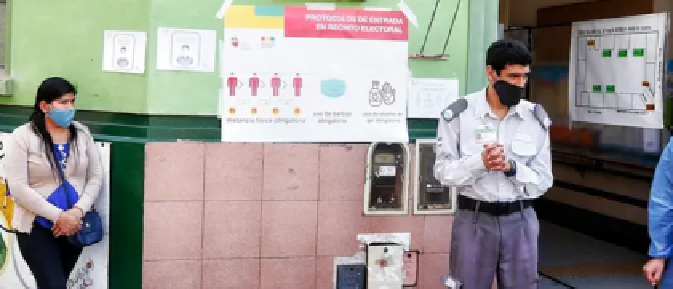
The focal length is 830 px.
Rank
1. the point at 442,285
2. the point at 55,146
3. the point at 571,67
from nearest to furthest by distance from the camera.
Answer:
1. the point at 55,146
2. the point at 442,285
3. the point at 571,67

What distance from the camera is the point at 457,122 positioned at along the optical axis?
4246 millimetres

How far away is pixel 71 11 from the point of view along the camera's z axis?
15.9 ft

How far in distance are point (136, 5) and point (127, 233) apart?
1.29 m

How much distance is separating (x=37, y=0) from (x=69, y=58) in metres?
0.48

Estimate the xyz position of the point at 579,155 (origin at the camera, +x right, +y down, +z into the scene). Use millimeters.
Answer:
(2472, 100, 8670)

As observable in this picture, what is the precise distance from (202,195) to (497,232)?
162cm

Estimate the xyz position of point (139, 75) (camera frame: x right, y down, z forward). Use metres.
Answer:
(-1.10, -0.39, 4.54)

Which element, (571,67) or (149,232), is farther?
(571,67)

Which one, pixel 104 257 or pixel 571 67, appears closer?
pixel 104 257

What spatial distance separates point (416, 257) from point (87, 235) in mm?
1917

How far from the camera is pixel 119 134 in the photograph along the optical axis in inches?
183

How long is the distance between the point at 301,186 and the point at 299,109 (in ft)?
1.44

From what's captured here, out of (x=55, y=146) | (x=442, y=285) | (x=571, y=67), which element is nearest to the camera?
(x=55, y=146)

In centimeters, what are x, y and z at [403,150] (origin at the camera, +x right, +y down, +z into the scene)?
(39, 3, 493)

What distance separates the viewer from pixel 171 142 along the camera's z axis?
4561 millimetres

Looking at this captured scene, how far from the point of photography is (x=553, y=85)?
868 centimetres

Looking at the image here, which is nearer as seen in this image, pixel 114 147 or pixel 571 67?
pixel 114 147

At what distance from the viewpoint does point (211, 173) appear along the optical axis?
15.2 feet

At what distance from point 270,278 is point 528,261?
4.81 ft

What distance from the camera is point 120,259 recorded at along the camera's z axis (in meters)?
4.72

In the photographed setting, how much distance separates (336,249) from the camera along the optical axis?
489cm

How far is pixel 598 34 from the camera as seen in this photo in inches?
257
